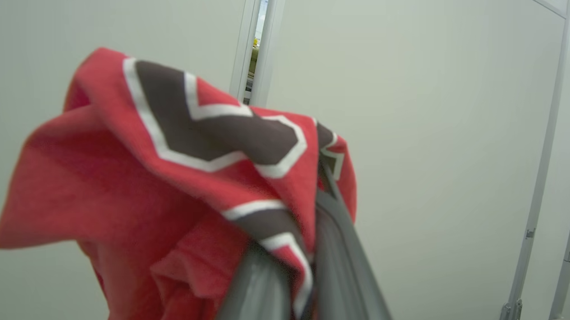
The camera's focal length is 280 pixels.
| measured depth of the surface at [496, 86] | 79 centimeters |
| the surface at [263, 34] vs the surface at [410, 245] closest | the surface at [263, 34] |
| d(the surface at [565, 88], the surface at [306, 89]) | 99 centimeters |
| depth to the surface at [306, 89] | 61 centimeters |
| which nearer the surface at [359, 13] vs the surface at [515, 19] | the surface at [359, 13] |
